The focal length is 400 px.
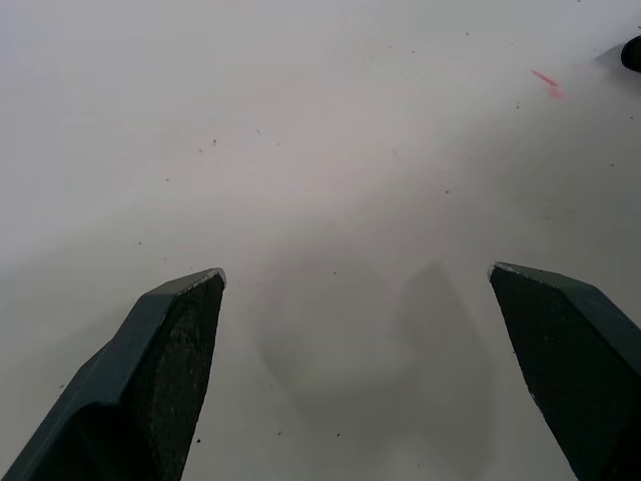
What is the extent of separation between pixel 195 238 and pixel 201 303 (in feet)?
0.142

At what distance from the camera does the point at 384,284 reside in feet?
0.385

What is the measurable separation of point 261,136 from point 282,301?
0.067 meters

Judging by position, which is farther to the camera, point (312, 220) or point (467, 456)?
point (312, 220)

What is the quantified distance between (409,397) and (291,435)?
0.031 metres

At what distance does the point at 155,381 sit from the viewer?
6.2 centimetres

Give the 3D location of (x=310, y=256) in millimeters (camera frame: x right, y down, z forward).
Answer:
(-2, 5, 122)

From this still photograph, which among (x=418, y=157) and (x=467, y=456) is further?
(x=418, y=157)

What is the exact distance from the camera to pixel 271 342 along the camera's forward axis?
10.6 cm

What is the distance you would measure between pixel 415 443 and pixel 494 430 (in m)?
0.019

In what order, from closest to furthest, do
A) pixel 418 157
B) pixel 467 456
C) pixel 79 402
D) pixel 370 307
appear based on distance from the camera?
pixel 79 402, pixel 467 456, pixel 370 307, pixel 418 157

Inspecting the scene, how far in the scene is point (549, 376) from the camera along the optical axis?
0.076m

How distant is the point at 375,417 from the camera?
0.320 feet

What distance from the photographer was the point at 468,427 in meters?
0.095

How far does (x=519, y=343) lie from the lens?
0.088 m

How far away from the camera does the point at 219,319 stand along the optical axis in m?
0.109

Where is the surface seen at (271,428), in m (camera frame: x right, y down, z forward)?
(-0.011, 0.045, 0.094)

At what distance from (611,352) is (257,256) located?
0.089 metres

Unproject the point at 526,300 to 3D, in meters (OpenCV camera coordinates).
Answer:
(0.045, 0.013, 0.085)

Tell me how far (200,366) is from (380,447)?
47mm

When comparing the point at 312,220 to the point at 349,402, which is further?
the point at 312,220

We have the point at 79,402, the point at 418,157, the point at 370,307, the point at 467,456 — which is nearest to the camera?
the point at 79,402

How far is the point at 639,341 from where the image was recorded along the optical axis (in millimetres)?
62
